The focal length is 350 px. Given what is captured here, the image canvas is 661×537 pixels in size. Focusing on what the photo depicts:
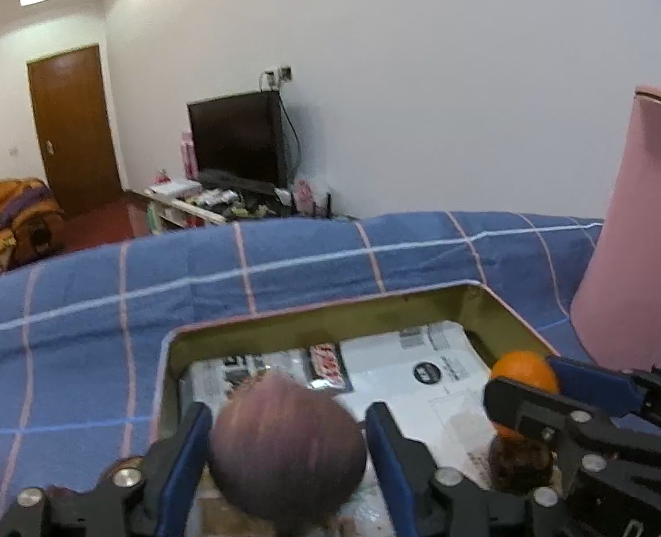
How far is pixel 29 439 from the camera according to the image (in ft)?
0.456

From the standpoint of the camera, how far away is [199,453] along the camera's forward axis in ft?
0.271

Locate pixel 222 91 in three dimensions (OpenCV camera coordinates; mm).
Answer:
(-584, -1059, 1773)

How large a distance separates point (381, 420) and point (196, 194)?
191.9 cm

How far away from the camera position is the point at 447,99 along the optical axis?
3.247ft

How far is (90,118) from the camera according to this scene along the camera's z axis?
3065mm

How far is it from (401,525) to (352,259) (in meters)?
0.195

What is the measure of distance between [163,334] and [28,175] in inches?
163.94

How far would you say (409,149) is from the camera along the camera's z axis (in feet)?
3.813

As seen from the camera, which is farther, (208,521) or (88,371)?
(88,371)

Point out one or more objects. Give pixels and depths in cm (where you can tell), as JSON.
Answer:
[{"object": "orange", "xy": [524, 370], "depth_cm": 12.5}, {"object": "blurred purple fruit", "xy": [286, 454], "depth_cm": 7.9}, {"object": "tall pink cylinder", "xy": [655, 241]}, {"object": "dark brown fruit", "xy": [522, 465], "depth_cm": 12.5}, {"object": "blue checked cloth", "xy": [70, 332], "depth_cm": 19.4}, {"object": "pink-rimmed tin", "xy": [175, 343], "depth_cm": 16.9}]

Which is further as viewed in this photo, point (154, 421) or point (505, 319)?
point (505, 319)

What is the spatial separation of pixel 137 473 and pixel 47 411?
17.8 cm

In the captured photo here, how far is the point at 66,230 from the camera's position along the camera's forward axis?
2904 mm

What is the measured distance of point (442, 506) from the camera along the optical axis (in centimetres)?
6.5

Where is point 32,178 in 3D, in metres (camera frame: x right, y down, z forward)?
(-2.972, -1.095, 2.520)

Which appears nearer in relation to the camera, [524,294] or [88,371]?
[88,371]

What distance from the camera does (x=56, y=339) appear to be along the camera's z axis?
19.0cm
